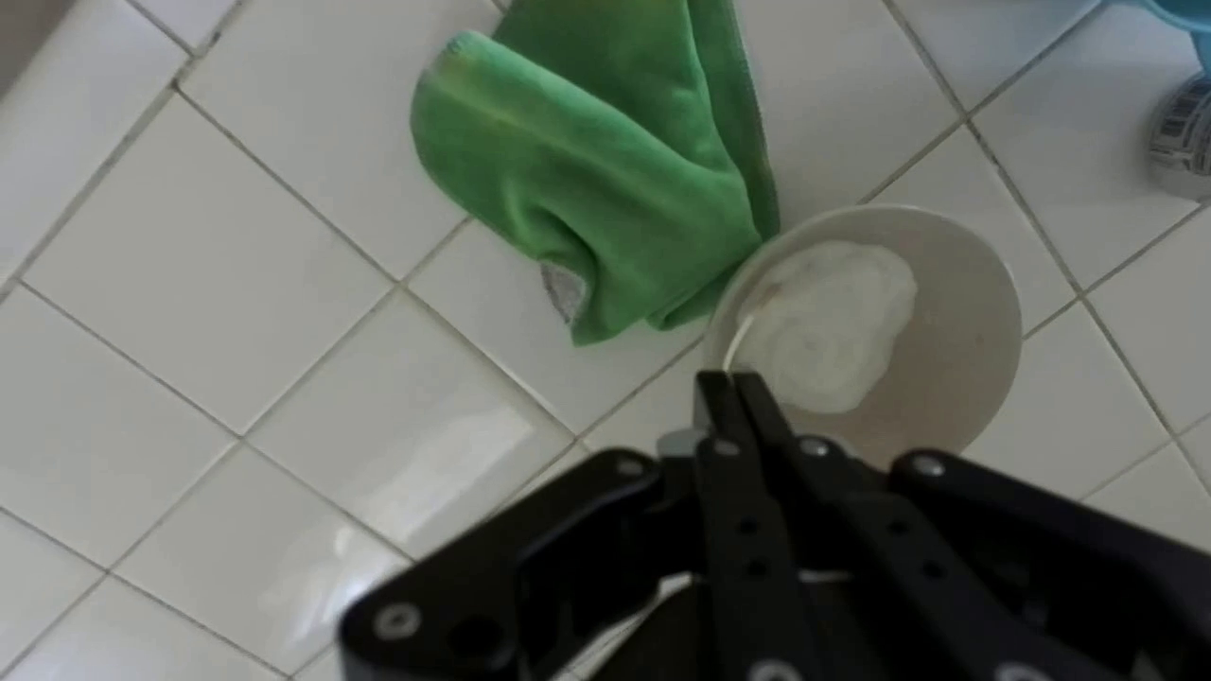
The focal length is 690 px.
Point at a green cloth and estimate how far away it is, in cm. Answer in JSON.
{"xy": [587, 116], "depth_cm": 24.9}
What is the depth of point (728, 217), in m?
0.270
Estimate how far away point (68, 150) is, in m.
0.272
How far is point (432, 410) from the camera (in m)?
0.331
